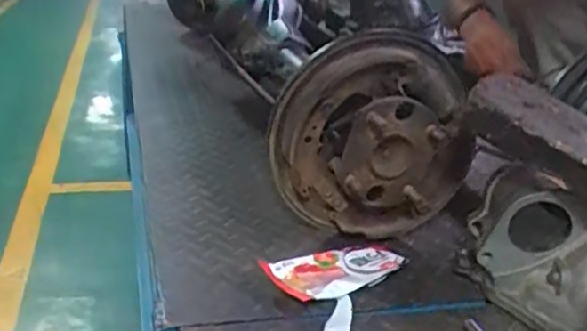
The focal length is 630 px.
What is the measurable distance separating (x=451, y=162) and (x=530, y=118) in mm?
190

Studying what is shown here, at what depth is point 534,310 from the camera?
670mm

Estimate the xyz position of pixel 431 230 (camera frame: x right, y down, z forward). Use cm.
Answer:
(19.5, 9.1, 88.6)

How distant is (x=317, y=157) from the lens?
0.775m

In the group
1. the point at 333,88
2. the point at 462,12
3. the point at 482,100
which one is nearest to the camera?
the point at 482,100

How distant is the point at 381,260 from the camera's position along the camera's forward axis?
763 mm

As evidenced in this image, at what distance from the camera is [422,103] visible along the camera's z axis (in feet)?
2.447

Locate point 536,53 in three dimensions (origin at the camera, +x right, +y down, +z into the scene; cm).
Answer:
(47.3, -21.7, 122.4)

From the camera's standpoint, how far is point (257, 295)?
691 millimetres

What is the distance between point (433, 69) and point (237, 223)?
0.330m

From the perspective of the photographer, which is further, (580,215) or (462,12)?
(462,12)

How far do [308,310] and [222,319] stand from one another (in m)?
0.091

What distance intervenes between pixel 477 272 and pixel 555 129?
20.6cm

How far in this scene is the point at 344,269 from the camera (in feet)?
2.436

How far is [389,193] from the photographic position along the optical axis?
0.801 m

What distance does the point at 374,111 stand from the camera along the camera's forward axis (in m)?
0.754

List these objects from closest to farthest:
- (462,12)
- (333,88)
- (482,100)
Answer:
(482,100)
(333,88)
(462,12)

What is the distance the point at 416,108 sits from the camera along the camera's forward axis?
745mm

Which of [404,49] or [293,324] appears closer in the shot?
[293,324]

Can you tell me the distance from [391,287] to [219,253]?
21.9 cm

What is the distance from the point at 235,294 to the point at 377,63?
319 mm

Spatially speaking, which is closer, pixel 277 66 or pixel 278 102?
pixel 278 102

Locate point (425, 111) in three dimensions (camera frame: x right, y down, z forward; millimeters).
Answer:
(157, -64, 749)
